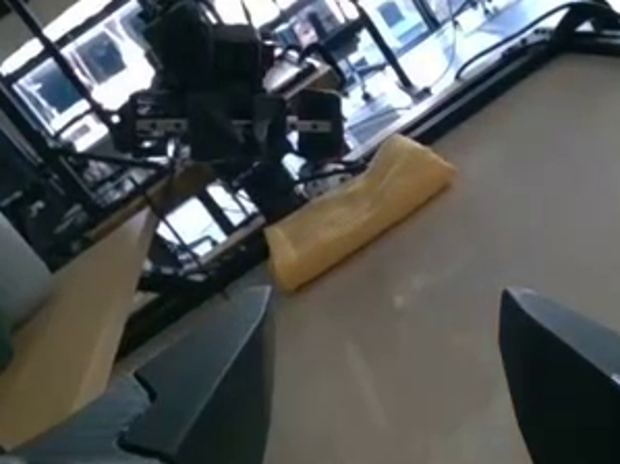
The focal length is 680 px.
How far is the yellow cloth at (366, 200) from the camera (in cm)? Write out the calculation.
Physical size: about 19.2 cm
Edges: (271, 271), (433, 152)
Size in pixels = sqrt((433 - 271)^2 + (271 - 152)^2) = 201 px
Distance = focal length * physical size / size in pixels = 680 * 19.2 / 201 = 65.0 cm
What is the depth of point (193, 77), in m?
0.599
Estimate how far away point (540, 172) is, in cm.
55.0
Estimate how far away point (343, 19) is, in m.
4.161
